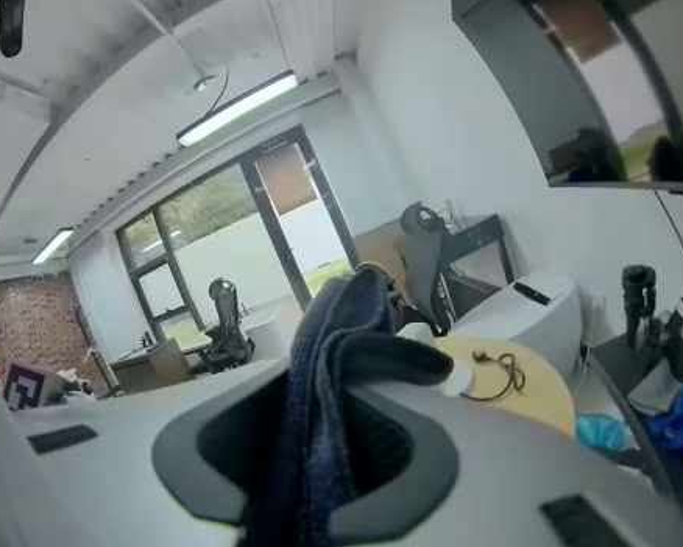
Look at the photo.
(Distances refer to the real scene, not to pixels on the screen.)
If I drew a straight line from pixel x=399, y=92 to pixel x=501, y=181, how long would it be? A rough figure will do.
4 ft
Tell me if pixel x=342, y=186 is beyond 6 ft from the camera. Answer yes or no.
yes
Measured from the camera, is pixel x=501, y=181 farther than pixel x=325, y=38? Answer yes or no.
no
